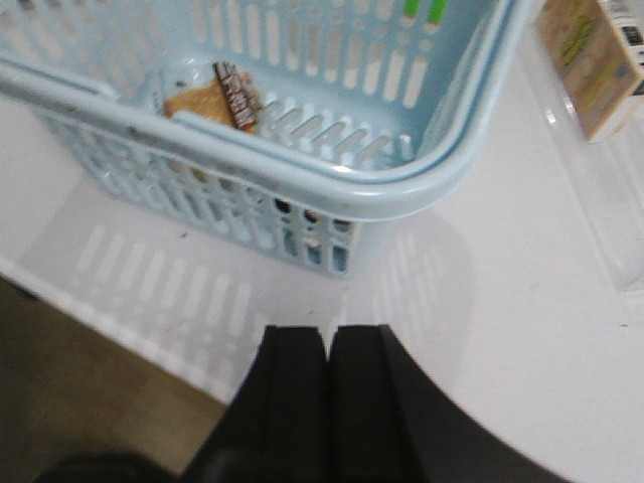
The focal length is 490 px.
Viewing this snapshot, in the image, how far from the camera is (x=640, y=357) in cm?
36.9

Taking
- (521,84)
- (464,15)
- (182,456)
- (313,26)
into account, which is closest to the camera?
(464,15)

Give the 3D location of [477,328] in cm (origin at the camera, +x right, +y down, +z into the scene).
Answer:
(12.1, 7.5, 37.9)

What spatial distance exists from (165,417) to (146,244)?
0.859m

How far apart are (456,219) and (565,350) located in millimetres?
129

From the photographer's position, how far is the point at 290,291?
0.392 m

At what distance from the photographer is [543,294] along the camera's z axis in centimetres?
39.2

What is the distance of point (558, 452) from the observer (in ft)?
1.108

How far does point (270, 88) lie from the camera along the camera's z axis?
0.477 metres

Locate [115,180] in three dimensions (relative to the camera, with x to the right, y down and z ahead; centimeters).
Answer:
(-15.8, -3.8, 38.6)

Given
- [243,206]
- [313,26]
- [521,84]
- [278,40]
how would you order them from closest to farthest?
1. [243,206]
2. [313,26]
3. [278,40]
4. [521,84]

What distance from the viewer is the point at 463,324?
38.0 cm

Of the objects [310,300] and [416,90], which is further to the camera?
[416,90]

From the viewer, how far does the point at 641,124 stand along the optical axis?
47.1 centimetres

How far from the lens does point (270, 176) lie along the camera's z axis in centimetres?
22.6

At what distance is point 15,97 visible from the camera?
25.5 cm

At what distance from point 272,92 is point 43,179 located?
8.61 inches

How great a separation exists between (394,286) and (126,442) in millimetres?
968

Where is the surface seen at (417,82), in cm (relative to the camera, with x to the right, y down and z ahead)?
(8.5, -12.8, 43.0)

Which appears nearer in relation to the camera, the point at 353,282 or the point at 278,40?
the point at 353,282

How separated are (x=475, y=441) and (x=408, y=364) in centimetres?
2.3

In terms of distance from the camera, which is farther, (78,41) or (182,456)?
(182,456)

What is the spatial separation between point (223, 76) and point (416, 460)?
370 millimetres
